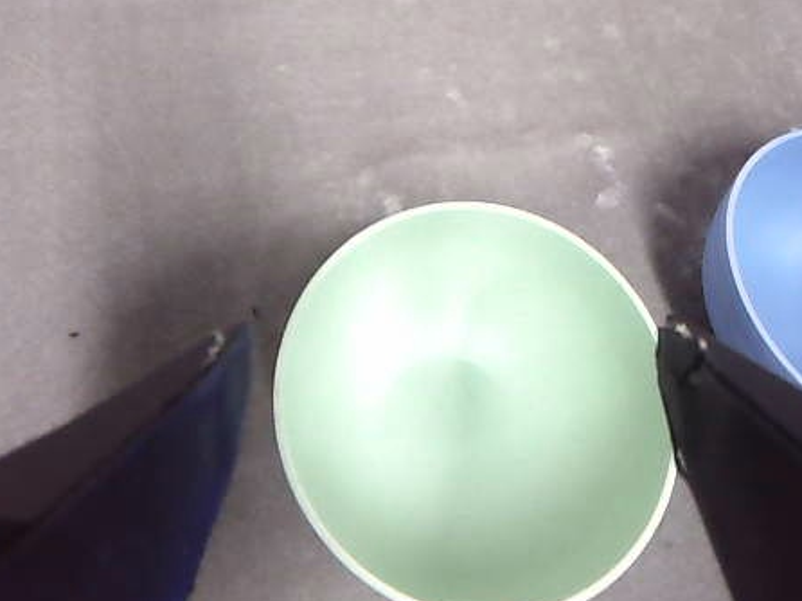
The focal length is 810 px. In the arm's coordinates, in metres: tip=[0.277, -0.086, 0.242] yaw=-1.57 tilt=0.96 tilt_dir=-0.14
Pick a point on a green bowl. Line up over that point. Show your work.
Green bowl: at (470, 405)
Spot straight below the gripper: (358, 540)
Error right in the picture ≈ 0.050 m
Error up in the picture ≈ 0.065 m
Picture right, in the arm's axes = (cos(yaw), sin(yaw)) = (cos(-1.57), sin(-1.57)) = (0.001, -1.000)
Picture up, in the arm's axes = (-sin(yaw), cos(yaw)) = (1.000, 0.001)
Move = error right * picture right + error up * picture up = 0.050 * (0.001, -1.000) + 0.065 * (1.000, 0.001) = (0.065, -0.050) m
Target = tip + move = (0.277, -0.086) + (0.065, -0.050) = (0.342, -0.136) m
Length of the move = sqrt(0.065^2 + (-0.050)^2) = 0.082 m
Lined up before the move (within 0.02 m)? 0.082 >= 0.02, so no
